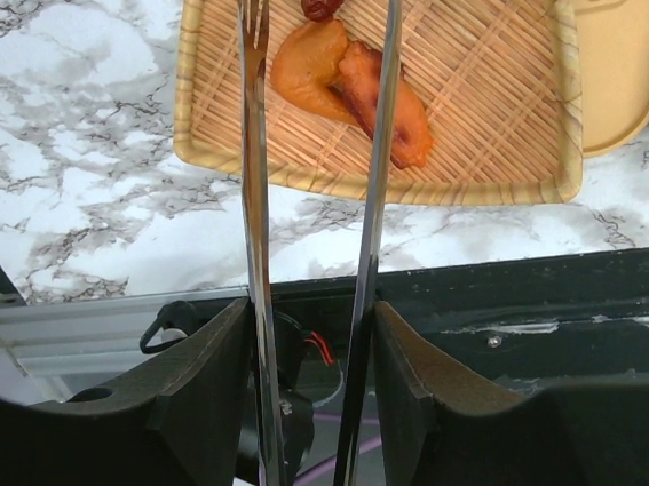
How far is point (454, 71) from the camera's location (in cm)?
25.1

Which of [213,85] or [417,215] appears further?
[417,215]

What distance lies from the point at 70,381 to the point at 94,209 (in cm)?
23.1

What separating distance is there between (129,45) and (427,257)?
24.7 cm

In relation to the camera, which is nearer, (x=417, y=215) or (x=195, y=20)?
(x=195, y=20)

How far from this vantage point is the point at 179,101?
0.260 metres

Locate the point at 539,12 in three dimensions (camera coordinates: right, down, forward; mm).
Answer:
(105, -112, 216)

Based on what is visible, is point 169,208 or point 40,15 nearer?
point 40,15

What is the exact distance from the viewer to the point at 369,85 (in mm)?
242

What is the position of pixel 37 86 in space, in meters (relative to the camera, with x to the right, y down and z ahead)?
(-0.195, -0.106, 0.307)

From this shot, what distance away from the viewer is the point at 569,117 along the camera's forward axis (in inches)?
8.58

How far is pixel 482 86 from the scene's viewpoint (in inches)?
9.74

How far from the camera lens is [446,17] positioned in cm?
24.1

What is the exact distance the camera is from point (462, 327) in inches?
14.40

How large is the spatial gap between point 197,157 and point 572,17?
208 millimetres

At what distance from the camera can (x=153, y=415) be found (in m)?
0.063

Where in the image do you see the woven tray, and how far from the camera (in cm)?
(500,121), 24.7 cm

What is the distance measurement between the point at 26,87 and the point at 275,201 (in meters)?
0.185
